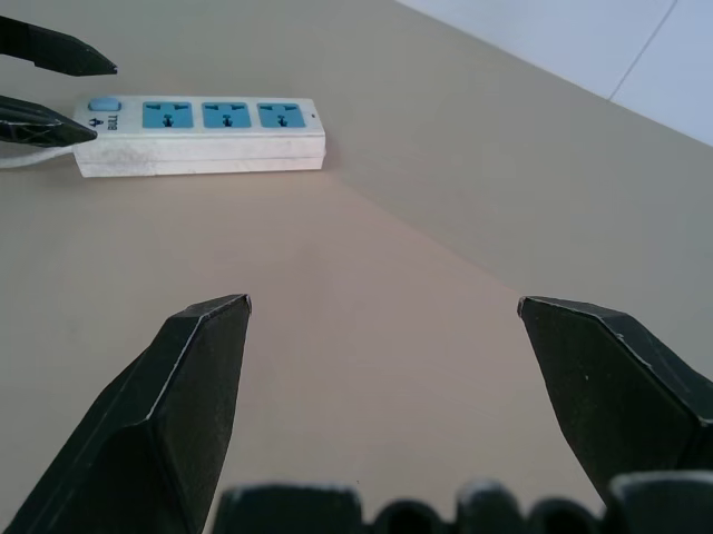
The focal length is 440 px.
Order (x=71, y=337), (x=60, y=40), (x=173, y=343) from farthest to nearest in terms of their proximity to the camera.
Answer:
1. (x=60, y=40)
2. (x=71, y=337)
3. (x=173, y=343)

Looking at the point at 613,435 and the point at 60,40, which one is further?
the point at 60,40

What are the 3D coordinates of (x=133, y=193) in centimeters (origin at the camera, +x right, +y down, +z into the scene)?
(-15.5, -5.1, 31.4)

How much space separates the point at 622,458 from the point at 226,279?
242mm

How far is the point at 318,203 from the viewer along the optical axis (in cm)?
34.3

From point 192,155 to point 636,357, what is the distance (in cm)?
31.7

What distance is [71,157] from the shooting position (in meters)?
0.32

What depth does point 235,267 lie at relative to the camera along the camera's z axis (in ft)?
0.94

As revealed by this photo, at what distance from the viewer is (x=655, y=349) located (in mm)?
67

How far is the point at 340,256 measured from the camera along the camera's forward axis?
0.31 meters

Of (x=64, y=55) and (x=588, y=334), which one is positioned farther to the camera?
(x=64, y=55)

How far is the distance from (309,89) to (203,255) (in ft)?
0.78

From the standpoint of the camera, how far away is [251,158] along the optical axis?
34.1 centimetres

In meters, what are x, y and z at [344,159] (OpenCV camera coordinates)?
(-0.005, -0.091, 0.385)

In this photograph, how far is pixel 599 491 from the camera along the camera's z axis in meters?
0.07

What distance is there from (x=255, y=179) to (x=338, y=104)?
144mm

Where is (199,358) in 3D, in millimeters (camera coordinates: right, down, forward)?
(-24, 15, 72)

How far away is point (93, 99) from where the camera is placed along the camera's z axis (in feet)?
1.03

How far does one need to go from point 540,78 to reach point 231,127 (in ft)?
1.53

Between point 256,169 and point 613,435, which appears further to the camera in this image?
point 256,169

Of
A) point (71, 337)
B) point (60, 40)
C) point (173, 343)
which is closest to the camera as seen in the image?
point (173, 343)

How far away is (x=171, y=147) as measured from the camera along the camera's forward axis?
12.37 inches

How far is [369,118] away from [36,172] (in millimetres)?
281
